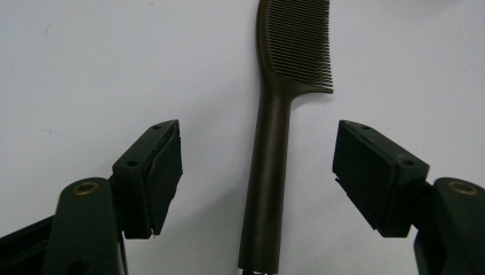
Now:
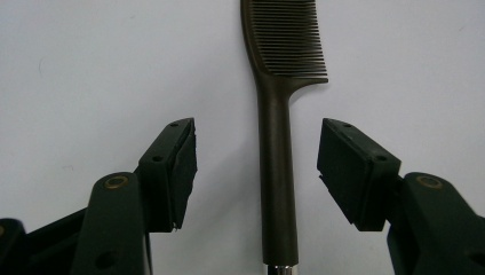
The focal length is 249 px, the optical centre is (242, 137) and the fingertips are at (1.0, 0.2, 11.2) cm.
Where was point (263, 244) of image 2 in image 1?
[241, 248]
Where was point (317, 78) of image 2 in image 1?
[323, 87]
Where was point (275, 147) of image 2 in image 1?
[271, 144]
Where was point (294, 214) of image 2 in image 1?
[281, 217]
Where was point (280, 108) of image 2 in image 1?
[282, 106]
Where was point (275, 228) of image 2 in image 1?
[257, 228]
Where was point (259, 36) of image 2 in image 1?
[271, 35]
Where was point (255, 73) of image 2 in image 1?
[262, 72]
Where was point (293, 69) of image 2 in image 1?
[299, 74]
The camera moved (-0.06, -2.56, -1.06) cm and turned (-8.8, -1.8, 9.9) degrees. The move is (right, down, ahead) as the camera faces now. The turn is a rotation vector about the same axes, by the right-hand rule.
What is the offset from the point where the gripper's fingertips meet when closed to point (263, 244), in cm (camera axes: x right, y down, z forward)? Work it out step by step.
In image 1: (241, 248)
Lens distortion: small
With the camera's turn undone = (241, 248) rotated by (8.8, 1.8, -9.9) degrees = (264, 203)
Shift in y = 203 - 244 = -41 px
Pixels from centre = 203 - 137 = 66 px
Depth = (focal length * move down - pixels from centre * move ahead) / shift = (249 * (-2.56) - 66 * (-1.06)) / (-41) = (-637.44 - (-69.96)) / (-41) = -567.48 / (-41) = 13.8 cm
Right of the camera = (x - centre x) * depth / focal length = (263 - 242) * 13.8 / 249 = 1.2 cm
Down from the camera = (y - centre y) * depth / focal length = (244 - 137) * 13.8 / 249 = 5.9 cm
Offset = (right, down, depth) - fingertips = (1.2, 5.9, 13.8) - (1.0, 0.2, 11.2) = (0.2, 5.7, 2.6) cm
Between the fingers? no
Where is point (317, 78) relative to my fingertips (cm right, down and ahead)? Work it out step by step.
In image 1: (323, 87)
Lens distortion: small
With the camera's turn undone = (323, 87) rotated by (8.8, 1.8, -9.9) degrees = (322, 30)
Shift in y = 30 - 78 = -48 px
Pixels from centre = 30 - 137 = -107 px
Depth = (focal length * move down - pixels from centre * move ahead) / shift = (249 * (-2.56) - (-107) * (-1.06)) / (-48) = (-637.44 - 113.42) / (-48) = -750.86 / (-48) = 15.6 cm
Right of the camera = (x - centre x) * depth / focal length = (317 - 242) * 15.6 / 249 = 4.7 cm
Down from the camera = (y - centre y) * depth / focal length = (78 - 137) * 15.6 / 249 = -3.7 cm
Offset = (right, down, depth) - fingertips = (4.7, -3.7, 15.6) - (1.0, 0.2, 11.2) = (3.7, -3.9, 4.4) cm
Between the fingers? no
